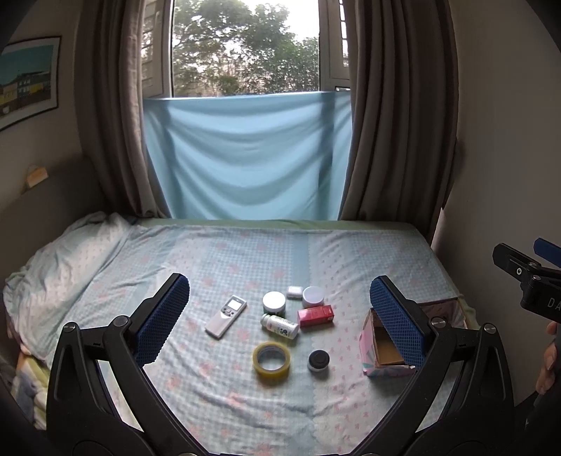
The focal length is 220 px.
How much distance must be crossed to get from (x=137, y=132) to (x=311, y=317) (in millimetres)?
1142

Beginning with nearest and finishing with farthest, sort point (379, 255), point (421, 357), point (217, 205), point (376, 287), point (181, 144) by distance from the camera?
point (421, 357) → point (376, 287) → point (379, 255) → point (181, 144) → point (217, 205)

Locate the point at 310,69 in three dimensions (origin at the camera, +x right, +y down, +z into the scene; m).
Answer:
(0.157, -0.774, 0.953)

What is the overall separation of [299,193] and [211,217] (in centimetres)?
58.7

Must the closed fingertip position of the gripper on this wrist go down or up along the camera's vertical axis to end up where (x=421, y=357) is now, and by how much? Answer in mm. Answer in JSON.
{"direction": "down", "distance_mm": 20}

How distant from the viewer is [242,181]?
1241mm

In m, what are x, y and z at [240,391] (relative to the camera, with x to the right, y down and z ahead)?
(-0.104, 0.445, 0.404)

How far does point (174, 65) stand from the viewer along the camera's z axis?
935mm

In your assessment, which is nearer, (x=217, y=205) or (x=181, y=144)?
(x=181, y=144)

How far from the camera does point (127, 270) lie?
0.760 meters

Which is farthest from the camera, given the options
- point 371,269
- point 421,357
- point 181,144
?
point 181,144

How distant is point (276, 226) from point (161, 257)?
55.8 centimetres

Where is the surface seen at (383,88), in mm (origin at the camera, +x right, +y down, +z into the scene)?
(445, -553, 750)

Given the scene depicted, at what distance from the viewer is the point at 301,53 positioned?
91.0 centimetres

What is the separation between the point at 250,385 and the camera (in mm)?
422

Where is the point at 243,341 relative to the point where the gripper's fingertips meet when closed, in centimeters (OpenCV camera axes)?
(-10.9, 33.1, 41.4)

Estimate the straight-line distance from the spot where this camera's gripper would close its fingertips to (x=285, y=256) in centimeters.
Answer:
74.2

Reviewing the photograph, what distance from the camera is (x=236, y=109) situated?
3.436ft

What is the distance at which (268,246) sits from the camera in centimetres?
91.8

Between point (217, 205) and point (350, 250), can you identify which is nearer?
point (350, 250)

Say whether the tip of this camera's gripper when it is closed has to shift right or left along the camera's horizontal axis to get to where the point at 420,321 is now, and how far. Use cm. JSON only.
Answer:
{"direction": "right", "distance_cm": 5.9}

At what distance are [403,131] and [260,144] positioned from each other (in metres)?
0.742

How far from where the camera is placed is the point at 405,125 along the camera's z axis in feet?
2.729

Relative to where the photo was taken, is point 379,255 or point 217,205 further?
point 217,205

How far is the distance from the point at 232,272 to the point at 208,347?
12.51 inches

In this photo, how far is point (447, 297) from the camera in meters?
0.583

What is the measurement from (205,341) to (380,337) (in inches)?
20.41
